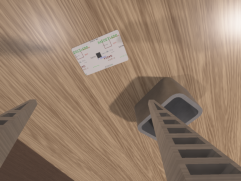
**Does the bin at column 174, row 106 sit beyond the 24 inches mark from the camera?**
nope

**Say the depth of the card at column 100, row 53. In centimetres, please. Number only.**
23.5

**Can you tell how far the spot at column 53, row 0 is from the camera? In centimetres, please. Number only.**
19.4

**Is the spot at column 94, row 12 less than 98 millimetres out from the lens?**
nope

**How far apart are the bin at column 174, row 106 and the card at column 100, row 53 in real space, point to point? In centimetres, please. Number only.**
19.1

